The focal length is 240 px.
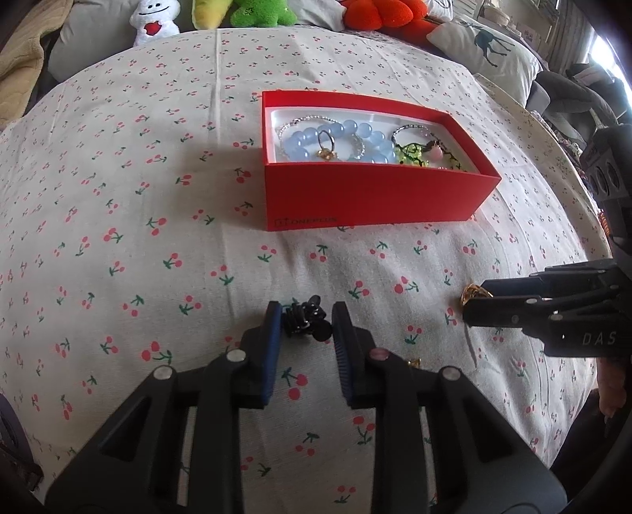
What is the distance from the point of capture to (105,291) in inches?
4.34

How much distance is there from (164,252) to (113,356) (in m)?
0.07

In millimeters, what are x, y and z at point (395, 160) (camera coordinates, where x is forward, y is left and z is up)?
(158, -64, 64)

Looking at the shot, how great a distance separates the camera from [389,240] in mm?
162

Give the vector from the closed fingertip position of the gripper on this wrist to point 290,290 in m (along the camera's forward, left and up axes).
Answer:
(0.007, 0.009, 0.011)

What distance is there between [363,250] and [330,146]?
75 mm

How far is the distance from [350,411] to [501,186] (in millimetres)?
302

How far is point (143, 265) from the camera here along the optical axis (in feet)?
0.41

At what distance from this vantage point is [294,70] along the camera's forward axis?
26.8 centimetres

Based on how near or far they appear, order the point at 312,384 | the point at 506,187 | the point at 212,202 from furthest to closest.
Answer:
the point at 506,187, the point at 212,202, the point at 312,384

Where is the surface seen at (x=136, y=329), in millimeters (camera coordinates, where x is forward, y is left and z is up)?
(107, 94, -45)

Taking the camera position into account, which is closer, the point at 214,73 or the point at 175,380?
the point at 175,380

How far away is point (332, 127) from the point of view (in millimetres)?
159

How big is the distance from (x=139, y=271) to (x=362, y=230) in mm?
148

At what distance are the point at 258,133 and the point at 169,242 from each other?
5.05 inches

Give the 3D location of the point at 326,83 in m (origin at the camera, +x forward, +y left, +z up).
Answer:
(0.266, -0.028, 0.218)

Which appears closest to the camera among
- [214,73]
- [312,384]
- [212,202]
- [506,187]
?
[312,384]

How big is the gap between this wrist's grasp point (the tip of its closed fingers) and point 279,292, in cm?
1.9

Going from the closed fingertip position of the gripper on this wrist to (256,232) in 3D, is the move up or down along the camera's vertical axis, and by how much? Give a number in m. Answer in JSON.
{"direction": "up", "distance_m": 0.045}

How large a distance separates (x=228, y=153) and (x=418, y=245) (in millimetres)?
166

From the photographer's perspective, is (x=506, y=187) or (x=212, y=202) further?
(x=506, y=187)

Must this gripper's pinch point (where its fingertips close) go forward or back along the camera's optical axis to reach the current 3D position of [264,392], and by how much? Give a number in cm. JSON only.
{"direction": "back", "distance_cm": 6.3}

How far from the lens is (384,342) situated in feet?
0.42

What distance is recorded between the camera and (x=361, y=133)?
0.533 ft

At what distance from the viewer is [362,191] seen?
137 millimetres

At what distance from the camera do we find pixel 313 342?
0.12m
